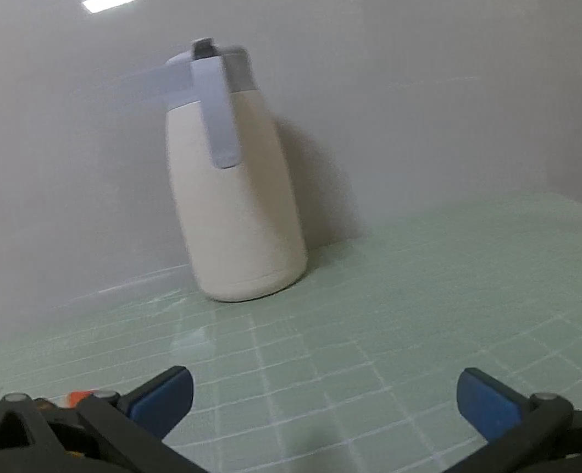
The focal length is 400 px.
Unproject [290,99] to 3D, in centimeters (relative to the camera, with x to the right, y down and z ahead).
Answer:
(-0.3, -17.7, 51.0)

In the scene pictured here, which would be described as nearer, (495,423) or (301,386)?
(495,423)

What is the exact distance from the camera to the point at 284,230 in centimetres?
42.2

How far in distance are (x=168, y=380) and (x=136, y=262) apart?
444 mm

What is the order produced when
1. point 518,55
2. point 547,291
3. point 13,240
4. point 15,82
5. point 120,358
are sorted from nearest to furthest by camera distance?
point 547,291
point 120,358
point 15,82
point 13,240
point 518,55

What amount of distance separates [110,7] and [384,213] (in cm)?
47.9

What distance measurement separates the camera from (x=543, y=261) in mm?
347

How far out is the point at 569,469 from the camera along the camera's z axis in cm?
4.8

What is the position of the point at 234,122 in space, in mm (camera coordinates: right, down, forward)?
(-48, -97, 338)

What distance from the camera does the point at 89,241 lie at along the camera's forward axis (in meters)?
0.510

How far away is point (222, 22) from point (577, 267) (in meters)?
0.499

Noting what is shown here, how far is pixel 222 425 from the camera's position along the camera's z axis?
0.776 feet

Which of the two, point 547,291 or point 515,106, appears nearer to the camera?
point 547,291

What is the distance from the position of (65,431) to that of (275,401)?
0.190 m

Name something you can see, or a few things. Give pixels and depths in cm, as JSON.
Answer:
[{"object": "table", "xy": [502, 286], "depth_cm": 32.5}, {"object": "white jug", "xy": [240, 209], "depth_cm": 39.4}]

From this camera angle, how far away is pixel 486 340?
0.256m

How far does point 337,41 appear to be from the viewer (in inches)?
19.77

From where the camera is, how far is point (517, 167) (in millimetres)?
578
